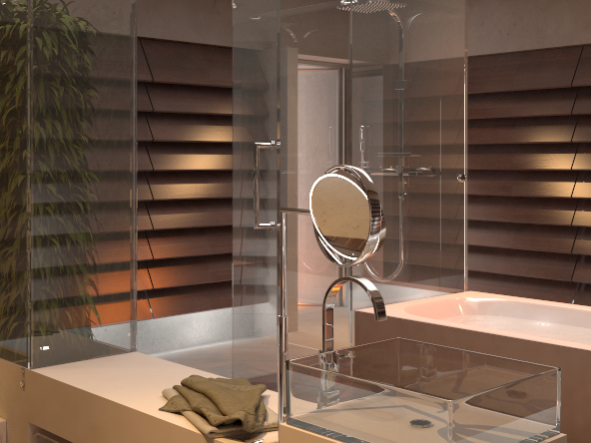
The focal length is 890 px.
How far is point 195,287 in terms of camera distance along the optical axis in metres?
6.03

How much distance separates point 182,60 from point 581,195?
111 inches

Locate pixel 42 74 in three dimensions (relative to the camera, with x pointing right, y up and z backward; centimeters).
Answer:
(-73, 42, -253)

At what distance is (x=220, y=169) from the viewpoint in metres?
6.01

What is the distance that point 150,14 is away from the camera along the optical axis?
566 cm

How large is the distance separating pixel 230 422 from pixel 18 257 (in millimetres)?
979

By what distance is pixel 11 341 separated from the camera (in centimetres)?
265

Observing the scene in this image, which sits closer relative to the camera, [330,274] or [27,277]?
[27,277]

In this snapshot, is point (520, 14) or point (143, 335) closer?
point (143, 335)

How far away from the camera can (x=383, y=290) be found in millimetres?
4353

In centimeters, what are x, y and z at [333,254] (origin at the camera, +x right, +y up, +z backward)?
(7, -6, -165)

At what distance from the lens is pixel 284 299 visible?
1795mm

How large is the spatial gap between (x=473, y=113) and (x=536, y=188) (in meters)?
0.76

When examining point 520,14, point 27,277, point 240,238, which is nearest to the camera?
point 27,277

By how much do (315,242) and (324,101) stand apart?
84 centimetres

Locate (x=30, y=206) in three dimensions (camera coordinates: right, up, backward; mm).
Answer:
(-753, 45, -2536)

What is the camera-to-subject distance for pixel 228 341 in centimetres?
631

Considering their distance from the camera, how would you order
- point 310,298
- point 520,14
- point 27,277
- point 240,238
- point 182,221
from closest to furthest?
point 27,277 → point 240,238 → point 310,298 → point 182,221 → point 520,14

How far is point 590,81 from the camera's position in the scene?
5.83 metres

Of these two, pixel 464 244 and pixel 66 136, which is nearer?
pixel 66 136

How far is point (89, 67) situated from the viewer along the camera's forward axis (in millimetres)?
2632

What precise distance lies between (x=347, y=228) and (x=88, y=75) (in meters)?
1.33

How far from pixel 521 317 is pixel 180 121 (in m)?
2.63
